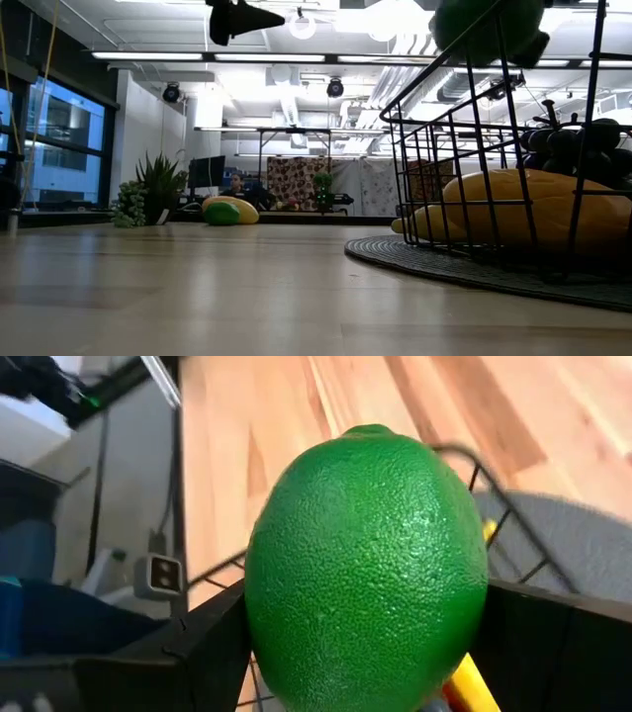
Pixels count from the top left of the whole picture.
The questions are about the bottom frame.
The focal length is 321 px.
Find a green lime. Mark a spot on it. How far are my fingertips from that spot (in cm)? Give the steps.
Where the fingertips would meet: at (353, 588), depth: about 10.9 cm
Green lime: at (367, 568), depth: about 7.2 cm
Forward = object depth - fingertip depth = 7.2 - 10.9 = -3.7 cm
Right of the fingertips: about 0.0 cm
Down from the fingertips: about -1.1 cm
Straight-line distance = sqrt(forward^2 + right^2 + down^2) = sqrt((-3.7)^2 + 0.0^2 + (-1.1)^2) = 3.9 cm
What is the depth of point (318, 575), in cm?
7.3
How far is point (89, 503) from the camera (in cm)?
209.5
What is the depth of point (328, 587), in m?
0.07
